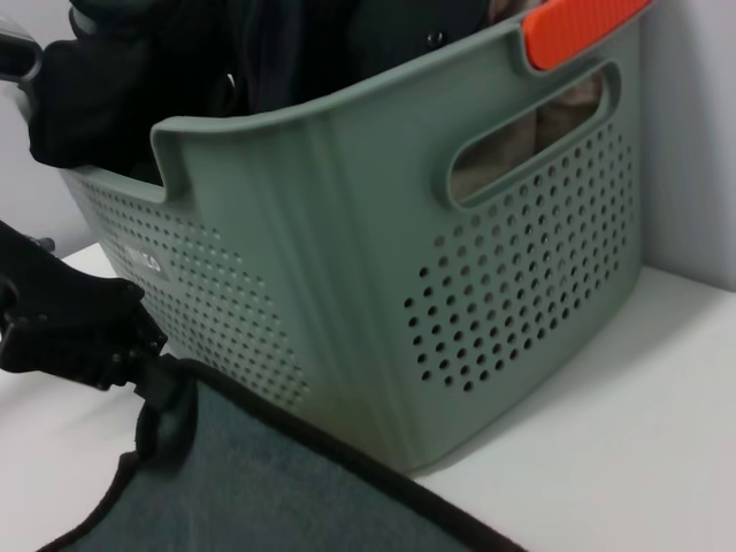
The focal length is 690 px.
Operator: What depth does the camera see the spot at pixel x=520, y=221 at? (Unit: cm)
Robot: Approx. 32.3 cm.
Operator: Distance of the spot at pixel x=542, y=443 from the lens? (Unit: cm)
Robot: Approx. 34.8 cm.
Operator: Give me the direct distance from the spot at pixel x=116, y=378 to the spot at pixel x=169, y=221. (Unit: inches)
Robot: Approx. 3.9 in.
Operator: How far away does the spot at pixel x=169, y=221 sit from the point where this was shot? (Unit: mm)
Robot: Approx. 337 mm.
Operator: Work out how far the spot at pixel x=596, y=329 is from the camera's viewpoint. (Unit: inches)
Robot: Approx. 16.1 in.
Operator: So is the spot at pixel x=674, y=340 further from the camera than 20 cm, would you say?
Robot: Yes.
